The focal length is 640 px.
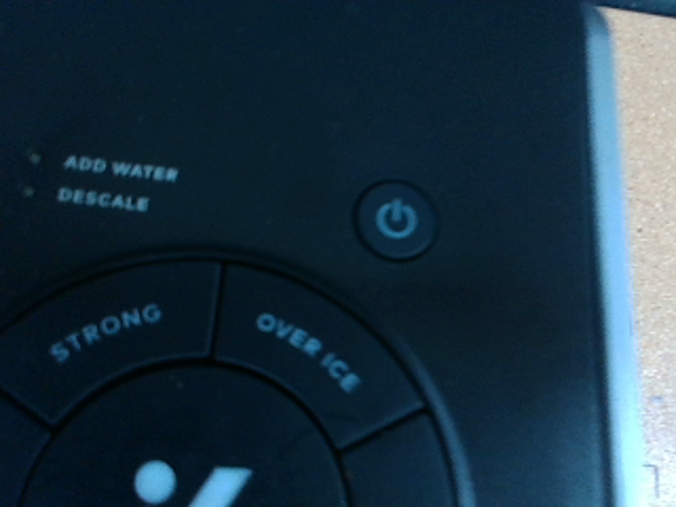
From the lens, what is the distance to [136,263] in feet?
0.280

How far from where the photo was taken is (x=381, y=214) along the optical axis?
93 millimetres

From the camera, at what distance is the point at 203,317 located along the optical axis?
0.084 metres

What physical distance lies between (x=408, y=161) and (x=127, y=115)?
0.134 ft

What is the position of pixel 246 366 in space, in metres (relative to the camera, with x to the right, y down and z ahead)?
(-0.013, 0.015, 0.084)

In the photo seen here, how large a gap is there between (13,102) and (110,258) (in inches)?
1.04

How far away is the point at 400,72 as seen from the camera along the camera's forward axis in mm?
100

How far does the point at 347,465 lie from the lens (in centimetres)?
8.2

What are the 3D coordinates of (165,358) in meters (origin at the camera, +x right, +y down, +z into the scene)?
(-0.023, 0.013, 0.082)

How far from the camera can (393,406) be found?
0.085 m

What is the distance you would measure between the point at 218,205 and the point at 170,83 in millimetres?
20

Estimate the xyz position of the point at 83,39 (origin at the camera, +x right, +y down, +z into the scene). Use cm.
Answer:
(-3.8, -3.1, 9.4)

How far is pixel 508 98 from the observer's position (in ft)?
0.335

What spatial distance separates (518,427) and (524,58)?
0.058 m

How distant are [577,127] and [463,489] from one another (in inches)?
2.29

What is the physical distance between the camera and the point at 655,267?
1.445 ft

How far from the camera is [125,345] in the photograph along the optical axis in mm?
82

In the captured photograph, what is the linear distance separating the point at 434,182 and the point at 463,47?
0.024m
